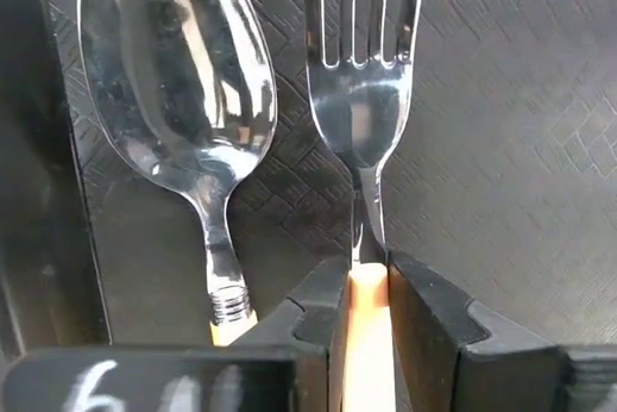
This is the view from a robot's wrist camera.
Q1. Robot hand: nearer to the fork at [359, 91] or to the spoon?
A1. It would be the fork.

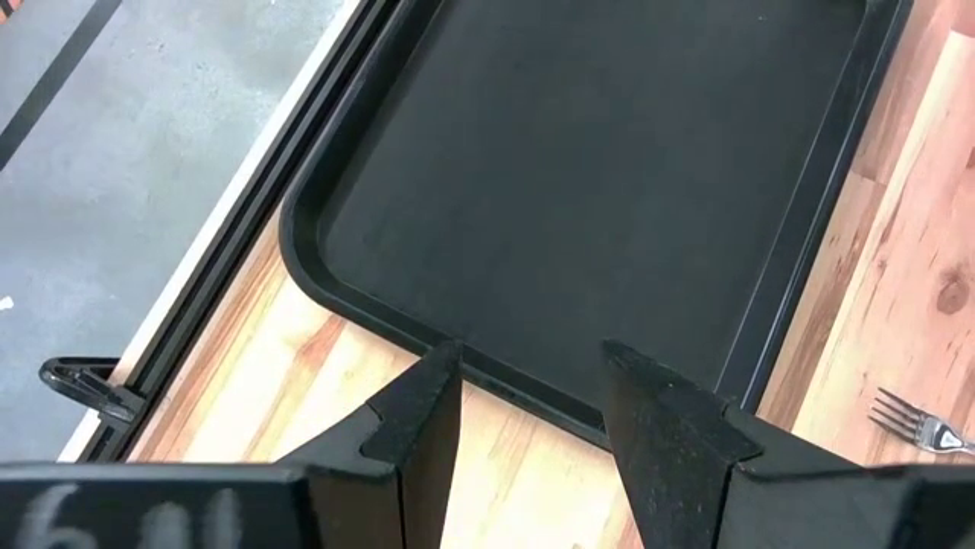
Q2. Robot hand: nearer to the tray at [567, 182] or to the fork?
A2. It would be the tray.

